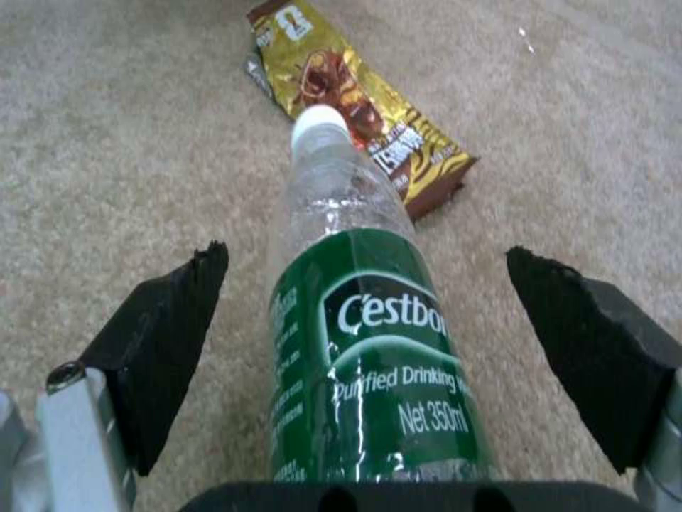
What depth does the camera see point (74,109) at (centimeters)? About 23.2 cm.
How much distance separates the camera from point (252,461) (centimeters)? The depth is 13.1 cm.
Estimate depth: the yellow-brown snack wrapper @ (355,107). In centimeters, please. Roughly 24.8 cm.
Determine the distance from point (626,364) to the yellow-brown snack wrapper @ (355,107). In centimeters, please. About 20.4 cm apart.
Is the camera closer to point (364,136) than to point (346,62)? Yes.
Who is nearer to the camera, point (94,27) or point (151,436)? Pretty sure it's point (151,436).
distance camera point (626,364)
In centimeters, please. 7.8 cm or so.
